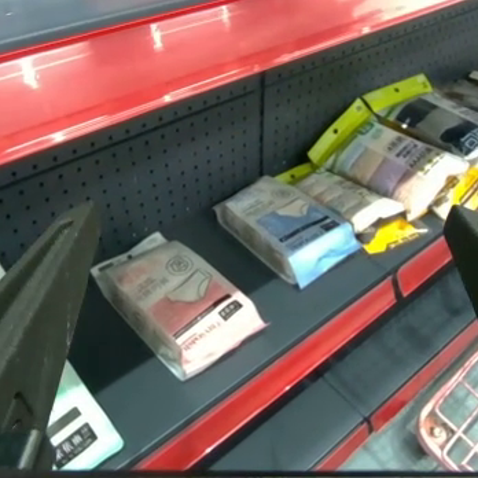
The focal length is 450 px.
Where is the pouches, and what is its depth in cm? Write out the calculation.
Pixel: (180, 306)
Edge pixels: (137, 333), (214, 268)
Size in pixels = sqrt((214 - 137)^2 + (333 - 268)^2) = 101 px
Real size: about 12.0 cm
Distance = focal length * real size / size in pixels = 450 * 12.0 / 101 = 53.5 cm
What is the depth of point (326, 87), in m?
0.745
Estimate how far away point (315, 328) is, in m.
0.552
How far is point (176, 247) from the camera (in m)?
0.595
